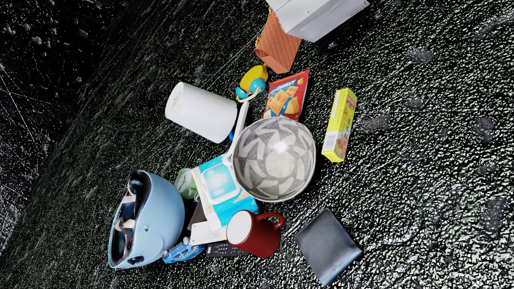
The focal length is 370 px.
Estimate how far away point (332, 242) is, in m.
0.624
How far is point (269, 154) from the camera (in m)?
0.729
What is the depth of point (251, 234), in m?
0.688
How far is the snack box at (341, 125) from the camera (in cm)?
73.2
